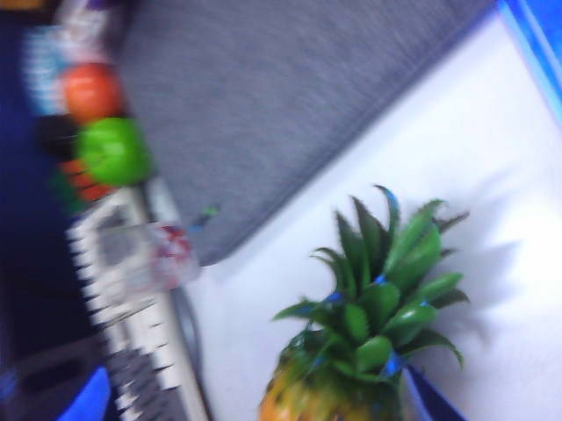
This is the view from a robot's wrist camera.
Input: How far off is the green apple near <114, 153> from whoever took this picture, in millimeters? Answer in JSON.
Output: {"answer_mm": 441}
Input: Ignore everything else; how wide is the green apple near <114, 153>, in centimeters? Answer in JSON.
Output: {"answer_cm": 7.0}
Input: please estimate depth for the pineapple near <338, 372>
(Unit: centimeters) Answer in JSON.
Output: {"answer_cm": 21.5}
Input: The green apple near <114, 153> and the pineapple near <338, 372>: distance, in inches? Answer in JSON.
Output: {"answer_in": 13.7}
